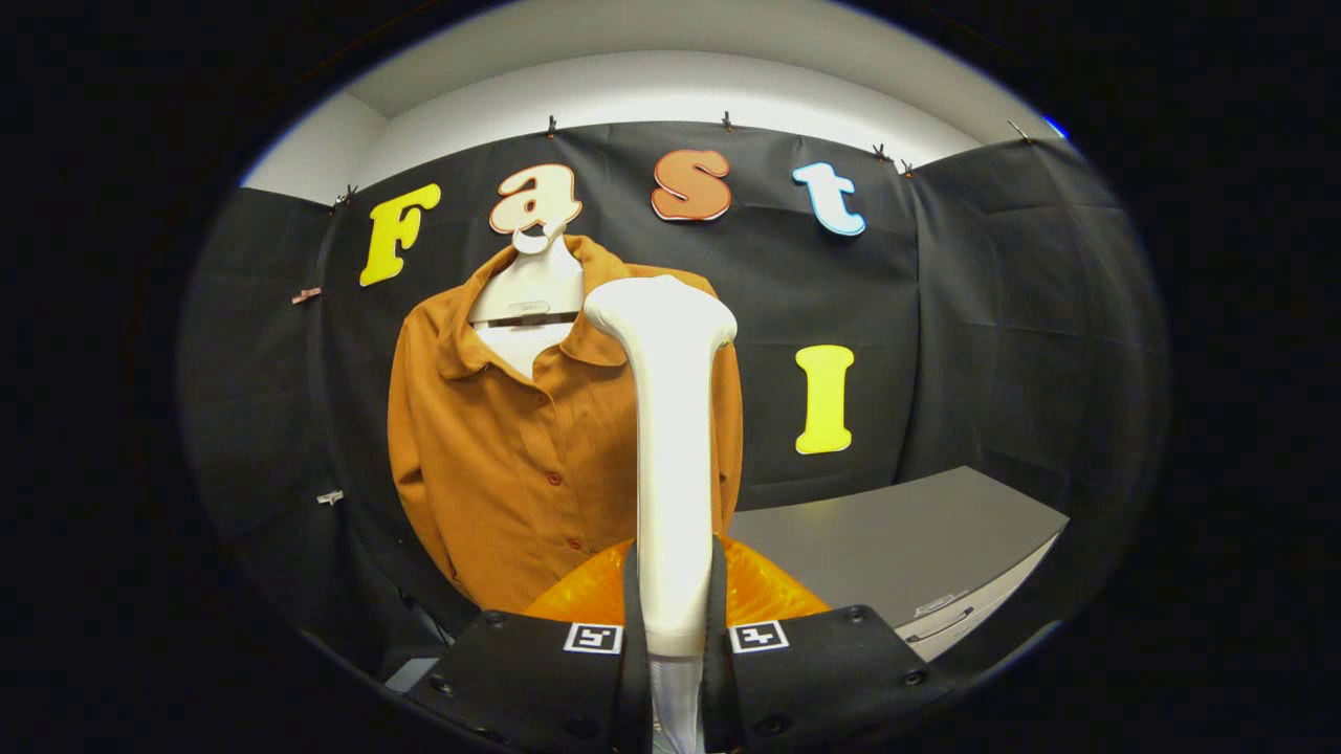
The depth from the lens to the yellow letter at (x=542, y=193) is 67.4 cm.
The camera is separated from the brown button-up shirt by 34.3 cm.
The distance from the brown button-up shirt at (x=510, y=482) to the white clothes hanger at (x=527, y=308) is 22.3 cm.
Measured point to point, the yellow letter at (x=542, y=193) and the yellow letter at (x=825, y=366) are 88.8 cm apart.
